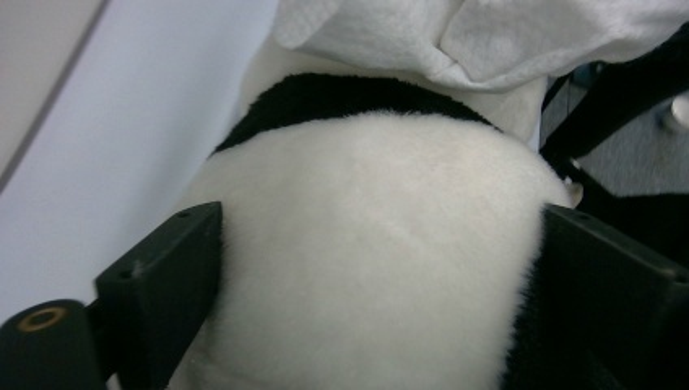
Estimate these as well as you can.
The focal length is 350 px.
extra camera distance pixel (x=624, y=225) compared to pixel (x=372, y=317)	0.273 m
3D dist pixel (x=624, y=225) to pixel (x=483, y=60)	0.349 m
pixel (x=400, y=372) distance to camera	0.074 m
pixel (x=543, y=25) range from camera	0.092 m
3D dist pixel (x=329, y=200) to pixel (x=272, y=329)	0.032 m
